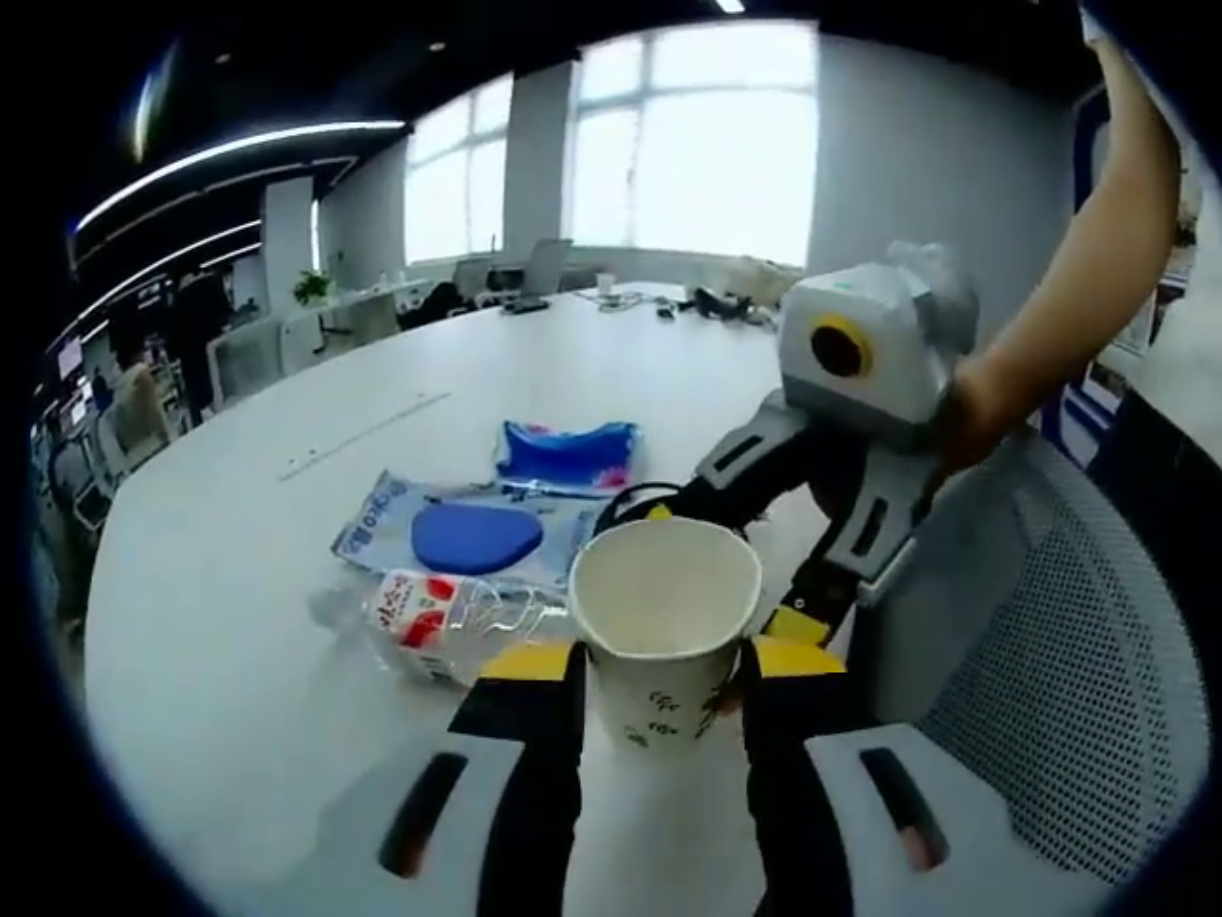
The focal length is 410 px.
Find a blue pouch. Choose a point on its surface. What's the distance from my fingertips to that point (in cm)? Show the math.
Where the fingertips would meet: at (643, 627), depth ~ 12.4 cm
Blue pouch: at (566, 457), depth ~ 37.2 cm
Ahead = object depth - fingertip depth = 37.2 - 12.4 = 24.8 cm
Right of the fingertips ~ -7.7 cm
Down from the fingertips ~ -6.3 cm
Total distance = sqrt(ahead**2 + right**2 + down**2) = sqrt(24.8**2 + (-7.7)**2 + (-6.3)**2) = 26.7 cm
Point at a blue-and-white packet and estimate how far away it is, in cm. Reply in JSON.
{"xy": [388, 520], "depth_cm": 27.9}
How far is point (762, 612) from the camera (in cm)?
24.9
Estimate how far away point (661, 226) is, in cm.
224.2
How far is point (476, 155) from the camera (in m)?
2.526
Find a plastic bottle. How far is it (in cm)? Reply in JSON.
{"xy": [436, 619], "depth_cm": 16.4}
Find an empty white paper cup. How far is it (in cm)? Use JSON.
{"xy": [663, 627], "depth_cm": 14.3}
